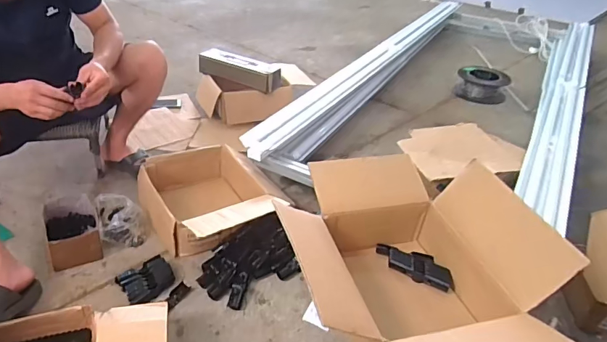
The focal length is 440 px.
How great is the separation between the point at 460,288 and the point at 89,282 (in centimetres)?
88.6

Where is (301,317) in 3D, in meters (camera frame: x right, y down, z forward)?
(-0.010, 0.353, 1.082)

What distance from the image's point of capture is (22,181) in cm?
140.3

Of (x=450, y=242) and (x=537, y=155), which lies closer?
(x=450, y=242)

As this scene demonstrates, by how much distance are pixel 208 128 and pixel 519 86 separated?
5.447 ft

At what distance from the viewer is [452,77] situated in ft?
7.725

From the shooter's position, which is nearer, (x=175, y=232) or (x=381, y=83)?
(x=175, y=232)

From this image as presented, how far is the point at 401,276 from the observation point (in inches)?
40.37

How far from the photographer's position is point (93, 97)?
3.409 ft

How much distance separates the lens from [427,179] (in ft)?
4.601

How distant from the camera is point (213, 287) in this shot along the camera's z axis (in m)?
1.096

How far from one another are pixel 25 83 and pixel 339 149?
1.113 meters

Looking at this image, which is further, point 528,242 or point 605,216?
point 605,216

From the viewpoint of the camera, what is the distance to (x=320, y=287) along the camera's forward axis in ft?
2.439

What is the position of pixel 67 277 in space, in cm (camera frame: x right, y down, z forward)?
(-62.0, 28.0, 108.8)

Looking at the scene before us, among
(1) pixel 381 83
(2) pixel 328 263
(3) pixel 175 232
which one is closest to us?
(2) pixel 328 263

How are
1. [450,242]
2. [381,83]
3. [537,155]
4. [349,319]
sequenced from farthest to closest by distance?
[381,83]
[537,155]
[450,242]
[349,319]

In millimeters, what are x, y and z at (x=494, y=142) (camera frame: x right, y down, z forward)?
(618, -94, 1563)

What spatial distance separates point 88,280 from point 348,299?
71.1 cm

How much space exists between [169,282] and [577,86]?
5.665 feet

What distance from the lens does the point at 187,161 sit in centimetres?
141.8

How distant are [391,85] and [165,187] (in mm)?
1307

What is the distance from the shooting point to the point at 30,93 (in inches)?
38.48
